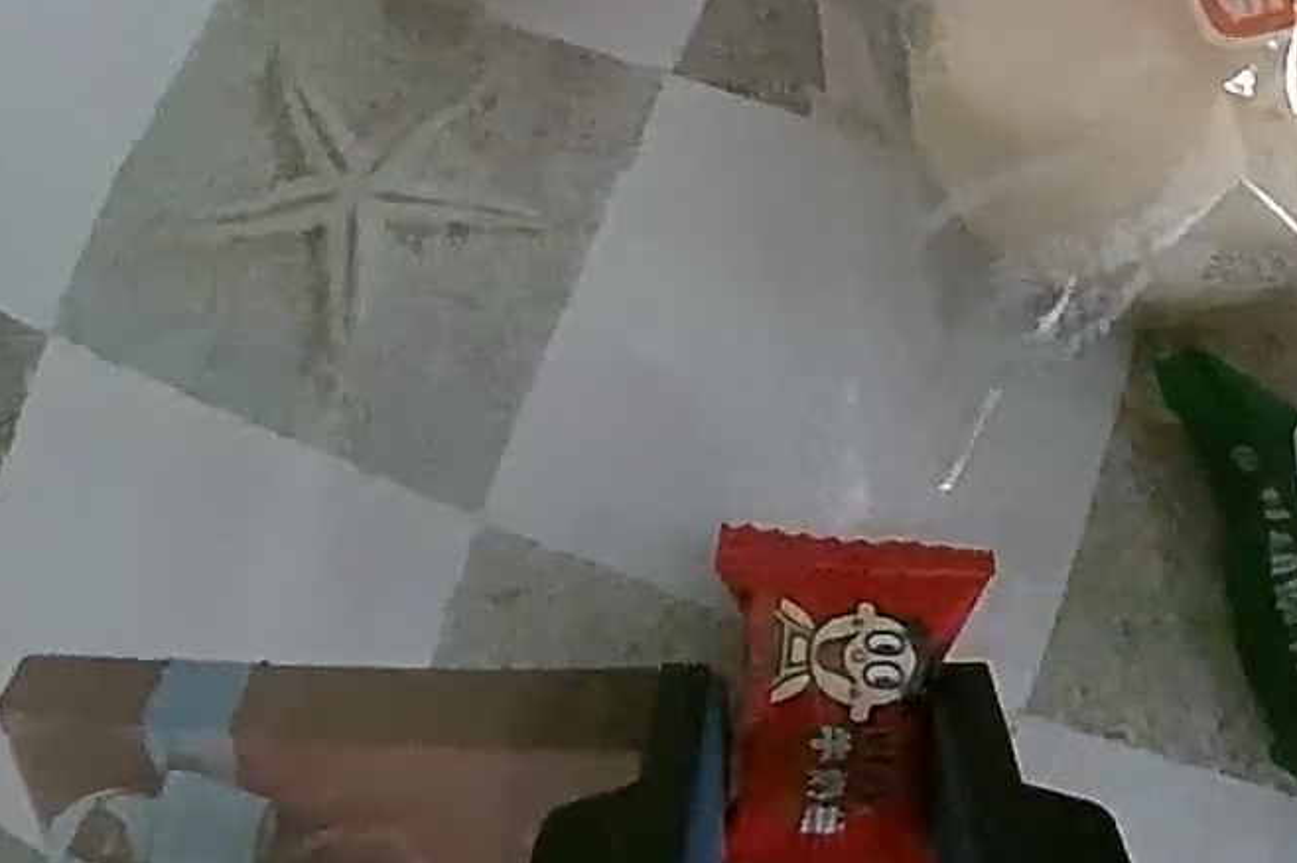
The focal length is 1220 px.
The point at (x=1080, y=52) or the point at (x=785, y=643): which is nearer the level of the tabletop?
The point at (x=785, y=643).
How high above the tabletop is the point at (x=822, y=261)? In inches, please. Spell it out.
Zero inches.
